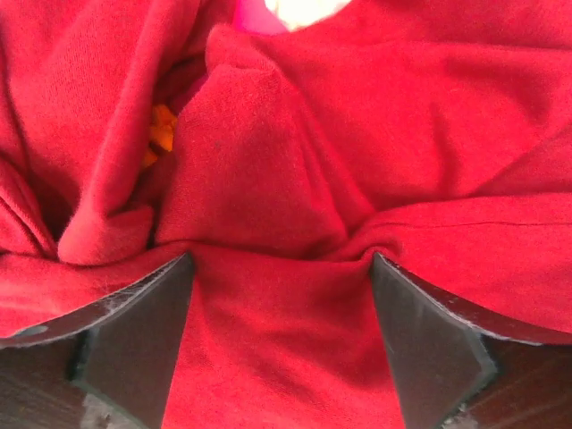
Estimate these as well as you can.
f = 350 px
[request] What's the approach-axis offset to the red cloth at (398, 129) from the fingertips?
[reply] Around 45 mm to go.
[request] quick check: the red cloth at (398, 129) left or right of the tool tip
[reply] For the red cloth at (398, 129), it's right.
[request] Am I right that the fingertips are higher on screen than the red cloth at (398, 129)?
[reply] No.
